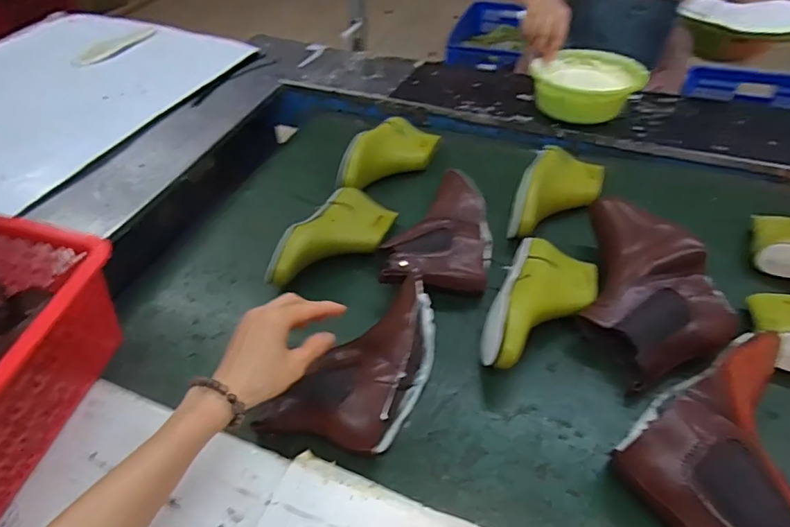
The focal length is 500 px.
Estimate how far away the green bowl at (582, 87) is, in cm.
95.5
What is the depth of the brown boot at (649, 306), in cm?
62.6
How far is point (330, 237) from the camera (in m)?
0.695
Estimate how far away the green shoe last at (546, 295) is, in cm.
62.9
